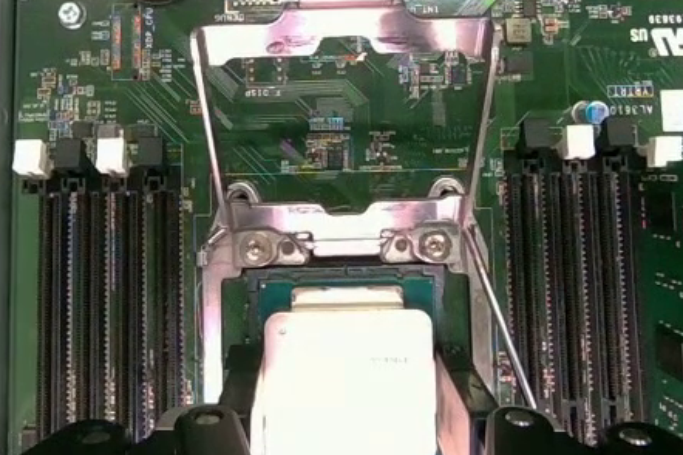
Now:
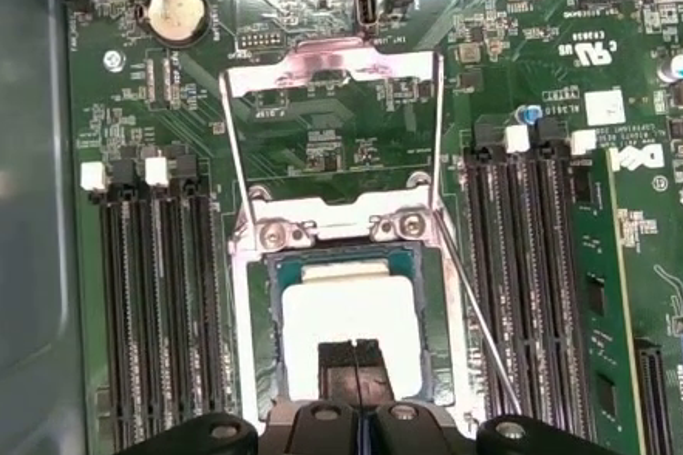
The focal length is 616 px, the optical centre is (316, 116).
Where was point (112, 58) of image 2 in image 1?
[69, 11]
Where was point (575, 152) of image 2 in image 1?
[653, 164]
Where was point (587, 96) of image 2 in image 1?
[664, 95]
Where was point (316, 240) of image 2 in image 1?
[311, 256]
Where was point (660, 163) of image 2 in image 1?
out of view
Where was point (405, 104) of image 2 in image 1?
[434, 91]
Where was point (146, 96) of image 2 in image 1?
[108, 62]
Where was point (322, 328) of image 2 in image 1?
[312, 370]
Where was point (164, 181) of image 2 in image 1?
[120, 169]
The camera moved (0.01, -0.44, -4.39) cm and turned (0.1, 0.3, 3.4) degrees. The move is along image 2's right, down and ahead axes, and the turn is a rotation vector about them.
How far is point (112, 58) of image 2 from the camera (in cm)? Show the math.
In image 1: (69, 11)
Lens distortion: small
Corrected for the turn = (69, 11) rotated by (-0.1, -0.3, -3.4) degrees = (60, 27)
Parallax in x = 60 − 112 = -52 px
Pixels from centre = 60 − 316 = -256 px
Depth = (focal length × move right − pixels from centre × move ahead) ÷ parallax = (616 × 0.01 − (-256) × (-4.39)) ÷ (-52) = (6.16 − 1123.84) ÷ (-52) = -1117.68 ÷ (-52) = 21.5 cm
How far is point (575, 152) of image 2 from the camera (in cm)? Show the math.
In image 1: (653, 164)
Lens distortion: small
Corrected for the turn = (653, 164) rotated by (-0.1, -0.3, -3.4) degrees = (651, 145)
Parallax in x = 651 − 575 = 76 px
Pixels from centre = 651 − 316 = 335 px
Depth = (focal length × move right − pixels from centre × move ahead) ÷ parallax = (616 × 0.01 − 335 × (-4.39)) ÷ 76 = (6.16 − (-1470.65)) ÷ 76 = 1476.81 ÷ 76 = 19.4 cm
